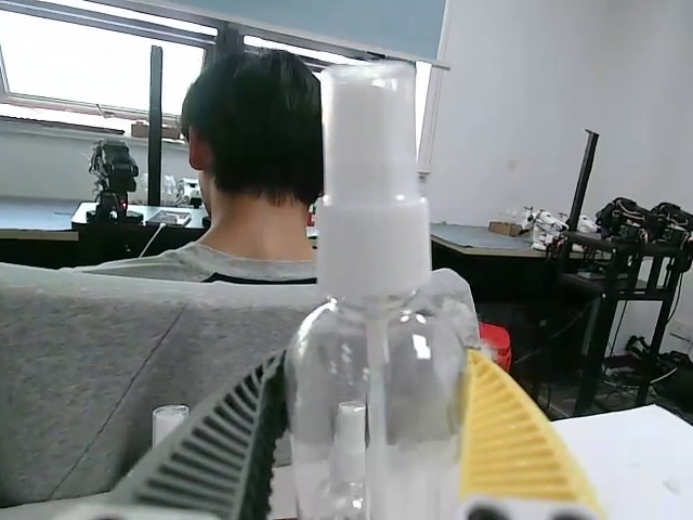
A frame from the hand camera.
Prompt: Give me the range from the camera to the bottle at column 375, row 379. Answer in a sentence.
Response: The range from the camera to the bottle at column 375, row 379 is 0.3 ft.

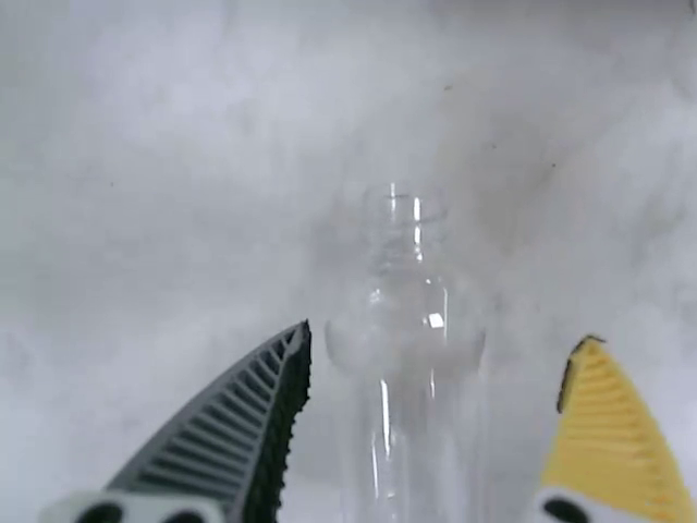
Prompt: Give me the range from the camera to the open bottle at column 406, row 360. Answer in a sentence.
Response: The range from the camera to the open bottle at column 406, row 360 is 0.5 ft.

